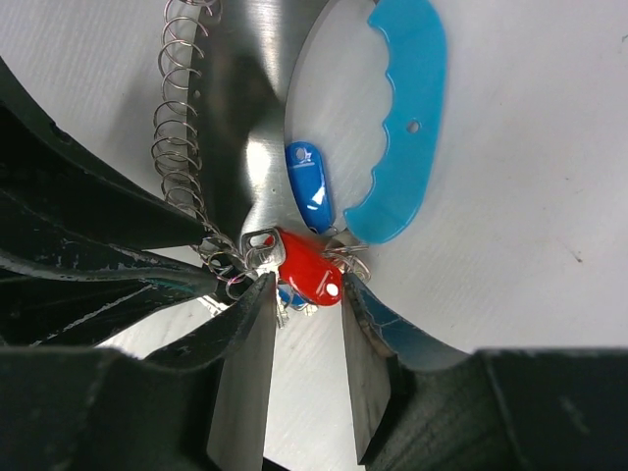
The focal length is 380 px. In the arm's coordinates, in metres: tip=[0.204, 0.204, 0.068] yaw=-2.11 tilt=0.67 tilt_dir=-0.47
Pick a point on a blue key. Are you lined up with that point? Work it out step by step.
Blue key: pixel (309, 186)
Where the gripper would land, going straight down: (315, 247)
Gap right in the picture ≈ -0.002 m
Gap up in the picture ≈ 0.031 m
Picture right, in the arm's axes = (cos(yaw), sin(yaw)) = (cos(-2.11), sin(-2.11)) = (-0.513, -0.858)
Picture up, in the arm's axes = (-sin(yaw), cos(yaw)) = (0.858, -0.513)
Move = gap right × picture right + gap up × picture up = -0.002 × (-0.513, -0.858) + 0.031 × (0.858, -0.513) = (0.028, -0.014) m
Goal = tip + move = (0.204, 0.204) + (0.028, -0.014) = (0.232, 0.190) m
Distance to move = √(0.028² + (-0.014)²) = 0.031 m
Lined up (within 0.02 m)? 0.031 ≥ 0.02, so no
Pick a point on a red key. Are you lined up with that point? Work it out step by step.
Red key: pixel (312, 273)
Where the gripper would land, going straight down: (315, 247)
Gap right in the picture ≈ -0.001 m
Gap up in the picture ≈ -0.012 m
Picture right, in the arm's axes = (cos(yaw), sin(yaw)) = (cos(-2.11), sin(-2.11)) = (-0.513, -0.858)
Picture up, in the arm's axes = (-sin(yaw), cos(yaw)) = (0.858, -0.513)
Move = gap right × picture right + gap up × picture up = -0.001 × (-0.513, -0.858) + (-0.012) × (0.858, -0.513) = (-0.010, 0.007) m
Goal = tip + move = (0.204, 0.204) + (-0.010, 0.007) = (0.194, 0.211) m
Distance to move = √((-0.010)² + 0.007²) = 0.012 m
Lined up (within 0.02 m)? 0.012 < 0.02, so yes
